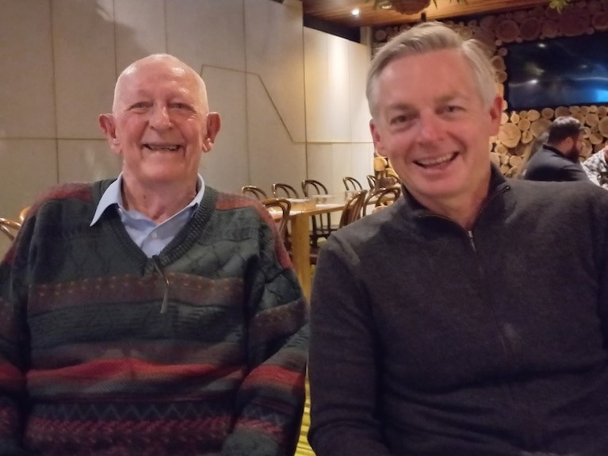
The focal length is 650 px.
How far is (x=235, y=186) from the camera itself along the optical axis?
629 centimetres

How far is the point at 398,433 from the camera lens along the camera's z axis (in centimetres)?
120

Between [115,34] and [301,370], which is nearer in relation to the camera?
[301,370]

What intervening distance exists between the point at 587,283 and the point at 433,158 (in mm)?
358

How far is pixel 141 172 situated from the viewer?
4.71 feet

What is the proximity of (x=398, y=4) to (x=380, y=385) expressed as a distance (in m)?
3.84

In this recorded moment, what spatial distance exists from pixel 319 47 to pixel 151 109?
6.44 m

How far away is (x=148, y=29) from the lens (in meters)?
5.39

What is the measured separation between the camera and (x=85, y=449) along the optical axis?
4.19 ft

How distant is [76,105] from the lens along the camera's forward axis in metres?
4.78

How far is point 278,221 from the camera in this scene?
381cm

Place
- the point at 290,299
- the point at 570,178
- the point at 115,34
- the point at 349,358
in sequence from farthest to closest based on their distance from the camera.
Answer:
the point at 115,34, the point at 570,178, the point at 290,299, the point at 349,358

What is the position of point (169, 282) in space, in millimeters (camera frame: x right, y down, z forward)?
(-279, 113, 1339)

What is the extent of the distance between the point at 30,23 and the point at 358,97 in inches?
187

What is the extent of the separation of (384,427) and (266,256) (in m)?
0.44

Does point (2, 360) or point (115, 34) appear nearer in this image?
point (2, 360)

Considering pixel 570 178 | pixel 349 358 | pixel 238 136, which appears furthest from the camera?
pixel 238 136

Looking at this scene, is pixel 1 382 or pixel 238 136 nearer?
pixel 1 382

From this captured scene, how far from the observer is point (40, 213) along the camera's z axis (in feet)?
4.59

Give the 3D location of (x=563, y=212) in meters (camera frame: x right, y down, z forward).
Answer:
(0.48, -0.03, 1.22)

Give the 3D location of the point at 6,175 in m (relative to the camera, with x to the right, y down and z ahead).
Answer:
(-1.98, -0.35, 4.30)

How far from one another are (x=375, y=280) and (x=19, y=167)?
3828mm

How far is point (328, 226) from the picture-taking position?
568 cm
